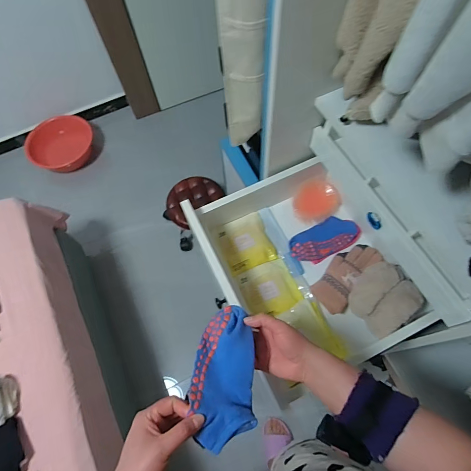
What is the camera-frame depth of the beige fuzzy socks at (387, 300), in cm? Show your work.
Edge pixels: (361, 272), (407, 324)
True size across the view ≈ 14.8 cm
Size in the image = √((407 − 361)² + (324 − 272)²) = 69 px
Focal length ≈ 320 px
Depth = focal length × true size ÷ size in the image = 320 × 14.8 ÷ 69 = 68.6 cm
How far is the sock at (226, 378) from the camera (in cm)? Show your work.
Edge pixels: (218, 311), (222, 449)
True size across the view ≈ 18.8 cm
Size in the image = √((222 − 218)² + (449 − 311)²) = 138 px
Depth = focal length × true size ÷ size in the image = 320 × 18.8 ÷ 138 = 43.6 cm
